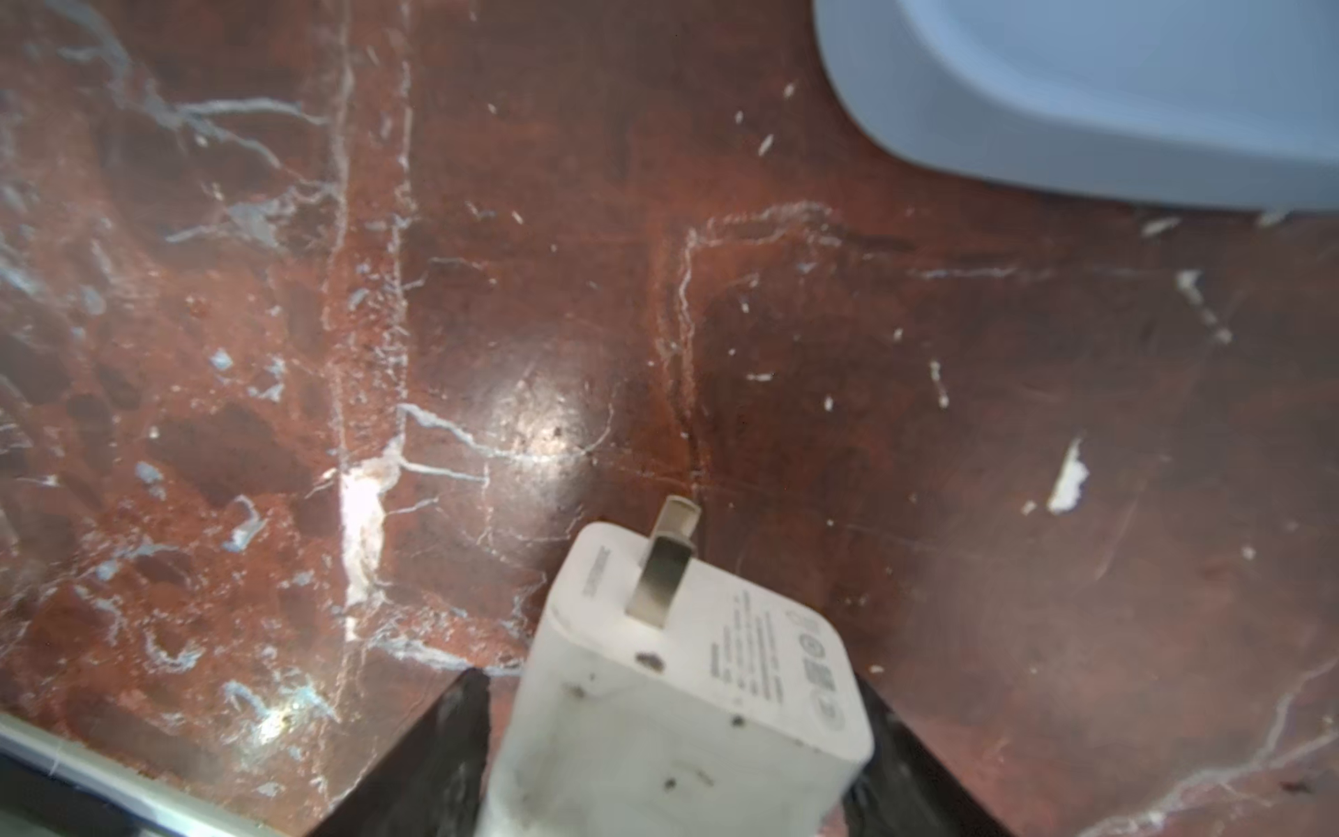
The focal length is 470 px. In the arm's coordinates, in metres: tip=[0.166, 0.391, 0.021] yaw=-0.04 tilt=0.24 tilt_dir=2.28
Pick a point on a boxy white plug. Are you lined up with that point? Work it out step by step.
Boxy white plug: at (689, 724)
Going straight down, the gripper lands at: (647, 691)
Offset right in the picture ≈ 0.010 m
Offset up in the picture ≈ 0.016 m (as if seen from straight overhead; perspective puts the point's pixel below the landing spot)
Picture right, in the arm's axes = (cos(yaw), sin(yaw)) = (cos(-0.04), sin(-0.04)) = (0.999, -0.040)
Picture up, in the arm's axes = (-sin(yaw), cos(yaw)) = (0.040, 0.999)
Move = offset right × picture right + offset up × picture up = 0.010 × (0.999, -0.040) + 0.016 × (0.040, 0.999) = (0.011, 0.016) m
New position = tip + move = (0.166, 0.391) + (0.011, 0.016) = (0.177, 0.407) m
Length of the move = √(0.011² + 0.016²) = 0.019 m
Lined up (within 0.02 m)? 0.019 < 0.02, so yes
